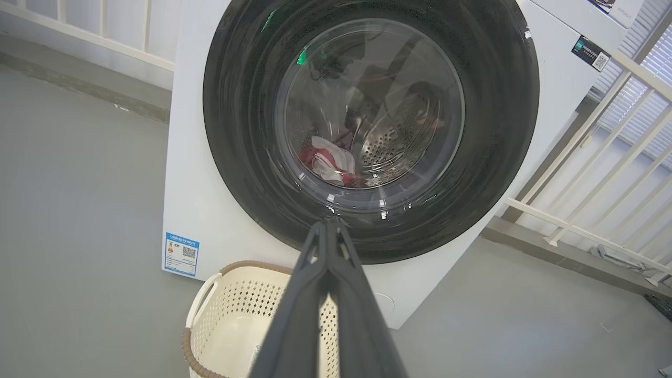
- does the white railing at [578, 137] exceed 200cm in distance from the camera
Reply YES or NO.
- NO
- Looking at this photo, what's the depth of the spot at pixel [171, 345]?
- about 43.2cm
- What's the distance from my viewpoint to the spot at pixel [310, 40]?
- about 33.0cm
- How far back from the lens is the spot at pixel [125, 163]?
- about 78.2cm
- The white railing at [578, 137] and the spot at pixel [171, 345]: distance?
- about 141.0cm
